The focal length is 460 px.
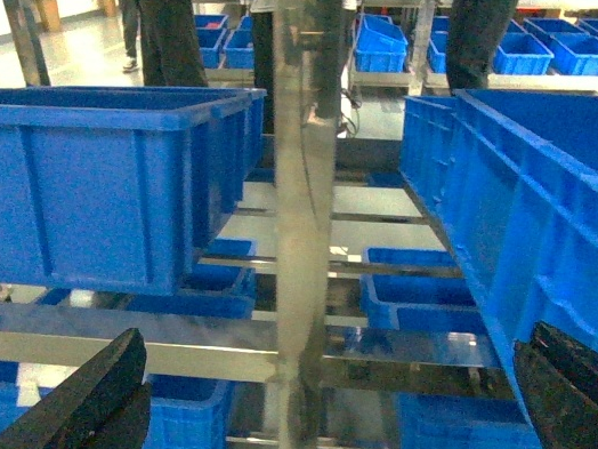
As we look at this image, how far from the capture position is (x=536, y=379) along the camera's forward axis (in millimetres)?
97

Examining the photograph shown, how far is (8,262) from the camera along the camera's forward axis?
1.472ft

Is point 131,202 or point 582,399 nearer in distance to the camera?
point 582,399

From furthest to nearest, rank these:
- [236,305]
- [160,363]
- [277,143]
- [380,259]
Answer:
[380,259] > [236,305] > [160,363] > [277,143]

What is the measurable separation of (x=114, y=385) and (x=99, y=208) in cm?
37.1

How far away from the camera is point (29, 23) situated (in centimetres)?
100.3

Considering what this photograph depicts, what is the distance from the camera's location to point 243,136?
0.748 m

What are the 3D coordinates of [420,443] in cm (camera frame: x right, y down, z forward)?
(17.1, 30.9, 64.2)

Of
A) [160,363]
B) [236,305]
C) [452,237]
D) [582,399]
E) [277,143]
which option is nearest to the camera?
[582,399]

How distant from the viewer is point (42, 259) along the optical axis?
0.438m

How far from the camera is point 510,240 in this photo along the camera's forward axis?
1.207 feet

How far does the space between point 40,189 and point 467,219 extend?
0.440 m

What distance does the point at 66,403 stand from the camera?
2.90 inches

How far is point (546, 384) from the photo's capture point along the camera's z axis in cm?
9.2

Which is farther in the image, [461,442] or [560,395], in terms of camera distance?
[461,442]

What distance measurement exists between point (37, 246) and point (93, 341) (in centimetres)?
11.1

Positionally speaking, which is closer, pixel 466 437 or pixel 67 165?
pixel 67 165

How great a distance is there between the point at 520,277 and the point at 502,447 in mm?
397

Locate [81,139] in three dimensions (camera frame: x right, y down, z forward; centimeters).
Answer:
(-18.8, -7.3, 39.9)

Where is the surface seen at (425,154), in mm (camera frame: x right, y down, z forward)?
(221, -122, 810)

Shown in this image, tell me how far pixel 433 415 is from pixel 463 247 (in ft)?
0.853

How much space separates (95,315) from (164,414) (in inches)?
11.17

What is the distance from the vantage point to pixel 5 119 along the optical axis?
393 millimetres
